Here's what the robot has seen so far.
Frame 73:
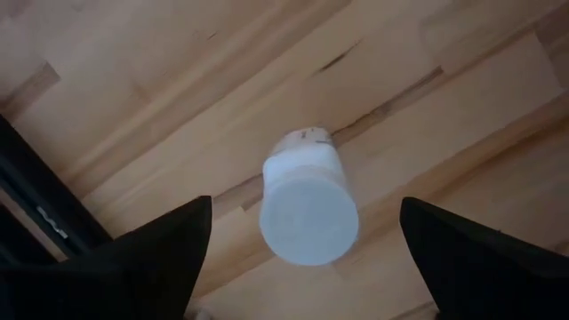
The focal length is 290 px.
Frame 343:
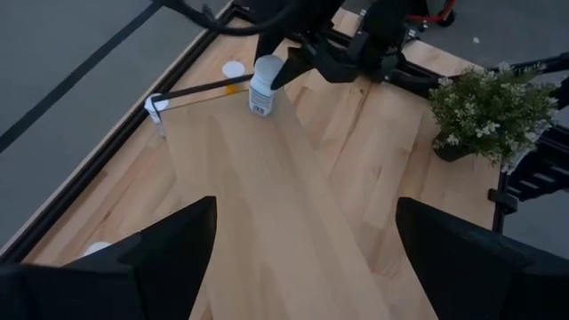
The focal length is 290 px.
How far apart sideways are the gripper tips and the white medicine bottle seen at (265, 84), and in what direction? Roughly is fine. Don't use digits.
left by four centimetres
